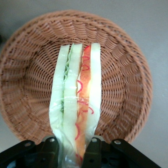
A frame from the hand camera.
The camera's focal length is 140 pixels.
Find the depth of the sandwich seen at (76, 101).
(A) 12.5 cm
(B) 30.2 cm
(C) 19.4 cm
(A) 12.5 cm
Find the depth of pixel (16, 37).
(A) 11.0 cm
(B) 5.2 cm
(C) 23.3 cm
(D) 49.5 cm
(C) 23.3 cm
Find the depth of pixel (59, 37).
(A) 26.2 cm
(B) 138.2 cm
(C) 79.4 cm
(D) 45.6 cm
(A) 26.2 cm
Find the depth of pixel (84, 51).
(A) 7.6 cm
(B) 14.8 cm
(B) 14.8 cm
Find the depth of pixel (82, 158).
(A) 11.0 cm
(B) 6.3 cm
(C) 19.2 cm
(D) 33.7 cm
(A) 11.0 cm
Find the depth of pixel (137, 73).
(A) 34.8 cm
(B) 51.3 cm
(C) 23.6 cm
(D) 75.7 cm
(C) 23.6 cm
